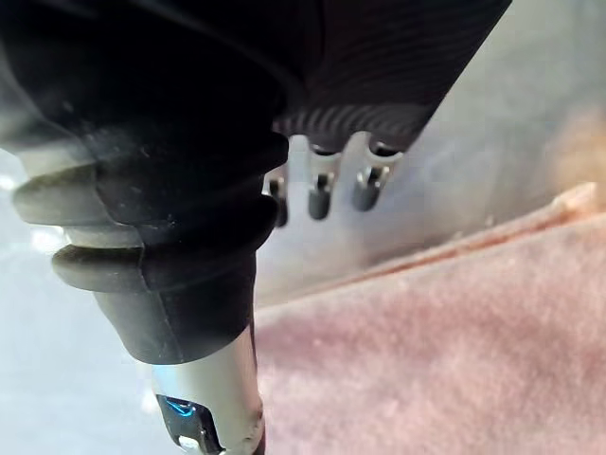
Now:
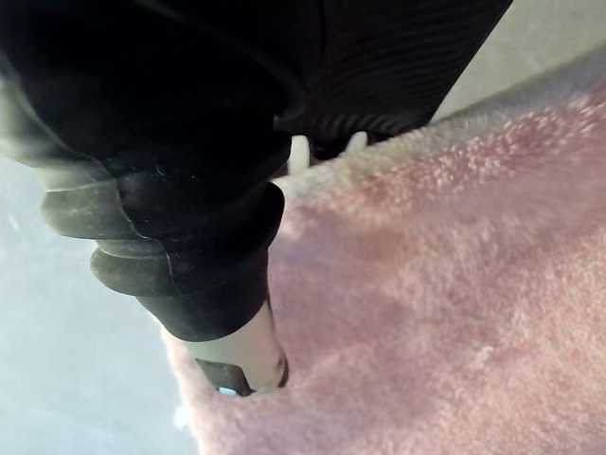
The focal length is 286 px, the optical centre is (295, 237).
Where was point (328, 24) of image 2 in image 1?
on the gripper
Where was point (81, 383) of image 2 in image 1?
[43, 374]
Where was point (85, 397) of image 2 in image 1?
[50, 385]
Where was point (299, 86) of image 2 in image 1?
on the gripper
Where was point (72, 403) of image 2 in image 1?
[39, 393]
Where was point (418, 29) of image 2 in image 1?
on the gripper
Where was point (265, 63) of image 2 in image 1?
on the gripper
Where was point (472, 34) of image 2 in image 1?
on the gripper
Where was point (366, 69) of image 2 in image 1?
on the gripper
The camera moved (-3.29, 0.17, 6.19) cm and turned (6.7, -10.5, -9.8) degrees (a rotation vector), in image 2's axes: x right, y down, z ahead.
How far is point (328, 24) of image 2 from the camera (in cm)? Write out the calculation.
In image 1: it moves with the camera, so can't triangulate
Estimated depth ~ 7.6 cm
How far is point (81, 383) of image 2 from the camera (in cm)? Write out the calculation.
In image 1: (43, 374)
Lens distortion: small
With the camera's turn undone = (43, 374) rotated by (-6.7, 10.5, 9.8) degrees = (95, 357)
Shift in y = 357 - 383 = -26 px
Pixels from centre = 357 - 237 = 120 px
Depth = (focal length * move down - pixels from centre * move ahead) / shift = (286 * 0.17 - 120 * 6.19) / (-26) = (48.62 - 742.8) / (-26) = -694.18 / (-26) = 26.7 cm
